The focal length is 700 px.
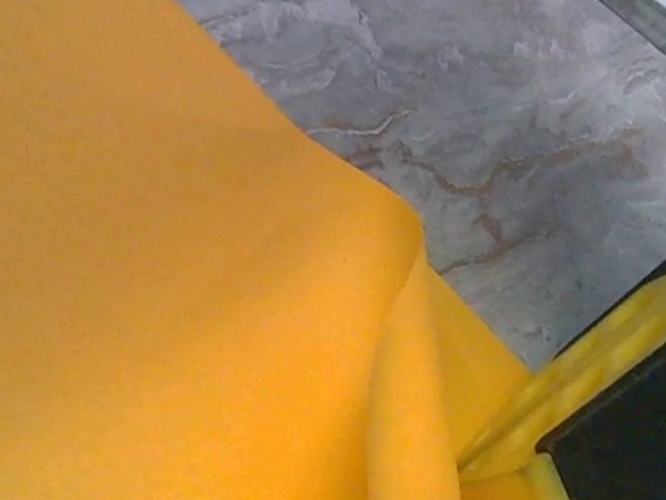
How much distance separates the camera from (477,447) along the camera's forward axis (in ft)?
0.447

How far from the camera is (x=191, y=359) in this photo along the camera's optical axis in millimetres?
121

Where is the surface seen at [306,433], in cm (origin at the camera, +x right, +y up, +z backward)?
(-0.5, -3.3, -12.6)

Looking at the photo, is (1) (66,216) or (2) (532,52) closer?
(1) (66,216)

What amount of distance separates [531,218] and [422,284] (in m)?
0.038

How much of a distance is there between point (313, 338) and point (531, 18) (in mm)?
103

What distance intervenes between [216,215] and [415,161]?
0.156ft

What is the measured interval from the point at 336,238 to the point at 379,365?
0.026 m

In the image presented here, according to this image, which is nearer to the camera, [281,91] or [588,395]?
[588,395]

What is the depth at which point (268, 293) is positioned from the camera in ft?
0.424

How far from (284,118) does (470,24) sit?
0.058 m

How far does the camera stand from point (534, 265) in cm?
16.2

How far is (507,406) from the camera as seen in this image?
14.4 centimetres

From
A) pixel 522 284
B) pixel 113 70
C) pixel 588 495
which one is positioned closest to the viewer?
pixel 588 495

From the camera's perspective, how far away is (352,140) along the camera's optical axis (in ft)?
0.483

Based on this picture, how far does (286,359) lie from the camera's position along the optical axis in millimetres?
128

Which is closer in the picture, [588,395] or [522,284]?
[588,395]

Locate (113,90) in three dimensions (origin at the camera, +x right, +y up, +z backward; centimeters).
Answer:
(-3.9, 2.8, -12.6)

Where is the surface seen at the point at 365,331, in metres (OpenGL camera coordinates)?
(0.006, -0.016, -0.135)

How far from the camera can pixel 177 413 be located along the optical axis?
0.387 ft

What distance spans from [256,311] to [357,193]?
0.033 metres

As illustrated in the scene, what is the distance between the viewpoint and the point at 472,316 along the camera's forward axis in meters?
0.149

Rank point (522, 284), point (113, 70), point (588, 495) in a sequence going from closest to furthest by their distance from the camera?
point (588, 495) < point (113, 70) < point (522, 284)
